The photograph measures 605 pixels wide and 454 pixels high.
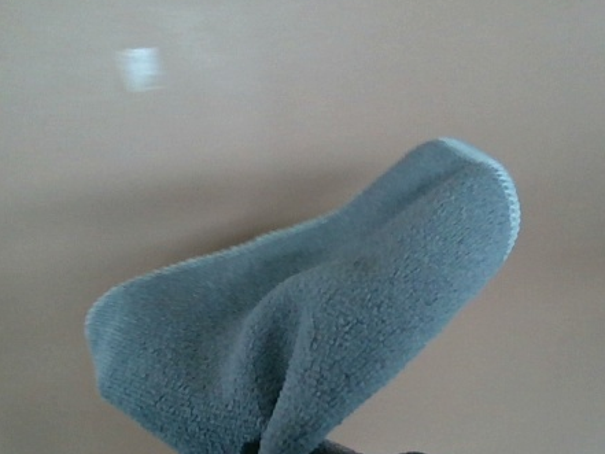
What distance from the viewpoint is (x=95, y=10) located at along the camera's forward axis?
0.407 metres

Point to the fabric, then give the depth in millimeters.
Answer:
(312, 335), 137 millimeters

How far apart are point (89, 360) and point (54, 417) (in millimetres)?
67

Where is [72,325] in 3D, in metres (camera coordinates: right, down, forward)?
(-0.200, 0.086, 0.455)

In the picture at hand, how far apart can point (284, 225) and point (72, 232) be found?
17.7cm

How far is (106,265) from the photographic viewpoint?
449 millimetres

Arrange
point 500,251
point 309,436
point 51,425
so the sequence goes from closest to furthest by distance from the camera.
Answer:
point 309,436
point 500,251
point 51,425

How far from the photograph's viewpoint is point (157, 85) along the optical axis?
1.396 ft

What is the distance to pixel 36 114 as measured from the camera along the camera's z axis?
414 mm

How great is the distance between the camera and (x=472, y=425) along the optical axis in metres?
0.556

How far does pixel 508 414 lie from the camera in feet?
1.845

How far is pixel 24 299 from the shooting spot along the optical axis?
443mm

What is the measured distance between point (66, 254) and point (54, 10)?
18.6 centimetres

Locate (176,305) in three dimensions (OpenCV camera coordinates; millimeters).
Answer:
(-41, 26, 172)

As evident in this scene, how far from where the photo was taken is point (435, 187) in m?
0.171

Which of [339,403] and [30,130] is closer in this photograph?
[339,403]

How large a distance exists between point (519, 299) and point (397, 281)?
0.434m

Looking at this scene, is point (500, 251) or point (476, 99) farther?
point (476, 99)
